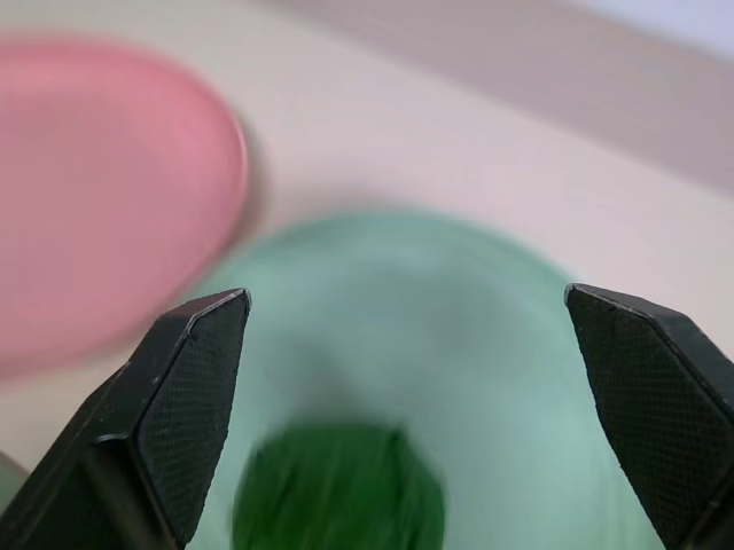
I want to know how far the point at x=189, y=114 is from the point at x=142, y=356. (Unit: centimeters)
~20.6 cm
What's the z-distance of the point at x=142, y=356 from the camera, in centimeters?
~6.7 cm
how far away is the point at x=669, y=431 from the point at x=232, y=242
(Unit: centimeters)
~18.1 cm
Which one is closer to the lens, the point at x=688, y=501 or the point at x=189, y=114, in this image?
the point at x=688, y=501
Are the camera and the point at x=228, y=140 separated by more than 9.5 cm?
yes
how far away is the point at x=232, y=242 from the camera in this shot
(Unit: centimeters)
~20.9 cm
